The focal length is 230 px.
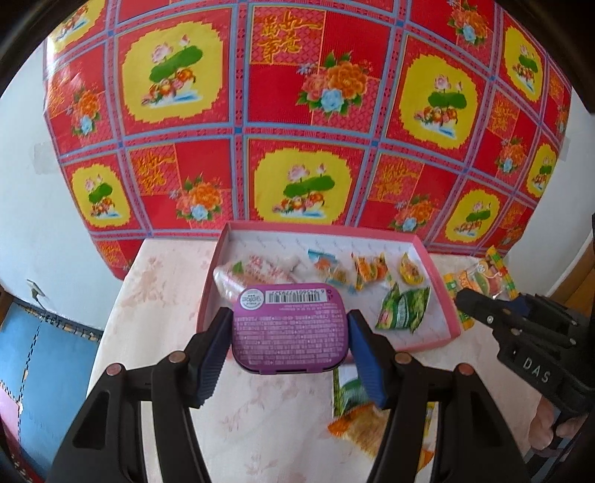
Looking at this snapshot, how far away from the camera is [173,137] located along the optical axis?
203 millimetres

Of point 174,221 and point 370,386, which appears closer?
point 370,386

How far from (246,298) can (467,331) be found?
0.997ft

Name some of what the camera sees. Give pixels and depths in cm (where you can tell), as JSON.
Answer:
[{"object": "purple rectangular tin", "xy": [291, 333], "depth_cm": 10.4}, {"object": "shallow pink cardboard tray", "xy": [439, 336]}]

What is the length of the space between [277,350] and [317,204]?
0.702 ft

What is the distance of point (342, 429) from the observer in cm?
14.5

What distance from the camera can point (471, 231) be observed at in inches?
12.01

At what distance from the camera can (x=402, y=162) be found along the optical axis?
23.4 centimetres

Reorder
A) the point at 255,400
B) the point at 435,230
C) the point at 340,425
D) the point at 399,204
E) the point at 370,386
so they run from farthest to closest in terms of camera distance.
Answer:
the point at 435,230, the point at 399,204, the point at 255,400, the point at 340,425, the point at 370,386

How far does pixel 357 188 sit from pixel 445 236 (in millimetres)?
196

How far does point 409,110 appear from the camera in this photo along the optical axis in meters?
0.19

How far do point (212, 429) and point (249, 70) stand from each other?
0.33m

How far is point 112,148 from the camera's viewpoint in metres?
0.20

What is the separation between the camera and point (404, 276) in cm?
27.0

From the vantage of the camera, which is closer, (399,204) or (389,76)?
(389,76)

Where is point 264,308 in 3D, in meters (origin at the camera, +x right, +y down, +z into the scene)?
(-0.012, 0.028, 0.111)

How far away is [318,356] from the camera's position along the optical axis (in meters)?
0.10

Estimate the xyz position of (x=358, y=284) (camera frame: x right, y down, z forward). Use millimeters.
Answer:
(83, 37, 258)
